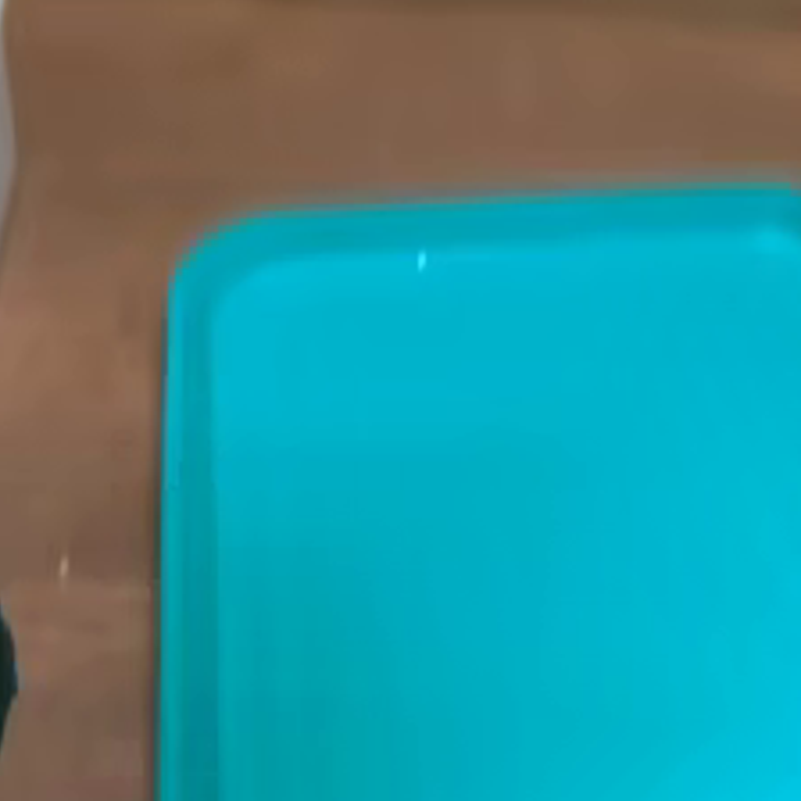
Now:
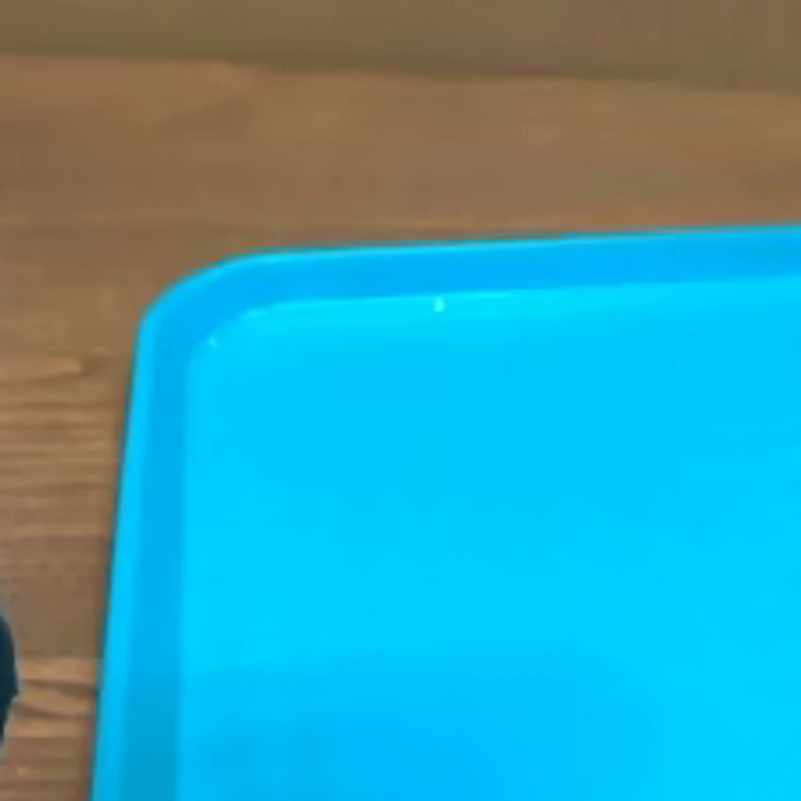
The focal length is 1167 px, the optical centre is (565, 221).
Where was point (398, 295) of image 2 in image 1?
[388, 251]
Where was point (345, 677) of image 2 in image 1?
[346, 600]
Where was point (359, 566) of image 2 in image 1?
[356, 507]
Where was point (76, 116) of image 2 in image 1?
[96, 54]
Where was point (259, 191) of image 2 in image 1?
[264, 137]
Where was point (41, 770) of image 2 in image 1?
[119, 672]
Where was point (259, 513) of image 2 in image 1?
[275, 459]
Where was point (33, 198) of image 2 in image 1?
[65, 146]
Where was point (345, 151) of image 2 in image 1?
[340, 94]
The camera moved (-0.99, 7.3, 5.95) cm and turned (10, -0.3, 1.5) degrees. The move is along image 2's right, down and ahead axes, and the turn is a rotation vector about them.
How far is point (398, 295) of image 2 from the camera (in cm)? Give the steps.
Match in image 1: (388, 251)
Lens distortion: small
Without the rotation = (388, 251) rotated by (-10, 0.3, -1.5) degrees = (394, 462)
Disparity in y = 462 - 295 = 167 px
Pixels from centre = 462 - 221 = 241 px
Depth = (focal length * move down - pixels from centre * move ahead) / disparity = (1167 * 7.3 - 241 * 5.95) / 167 = (8519.1 - 1433.95) / 167 = 7085.15 / 167 = 42.4 cm
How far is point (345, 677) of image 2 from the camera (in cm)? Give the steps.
Match in image 1: (346, 600)
Lens distortion: small
Without the rotation = (346, 600) rotated by (-10, 0.3, -1.5) degrees = (349, 847)
Disparity in y = 847 - 677 = 170 px
Pixels from centre = 847 - 221 = 626 px
Depth = (focal length * move down - pixels from centre * move ahead) / disparity = (1167 * 7.3 - 626 * 5.95) / 170 = (8519.1 - 3724.7) / 170 = 4794.4 / 170 = 28.2 cm
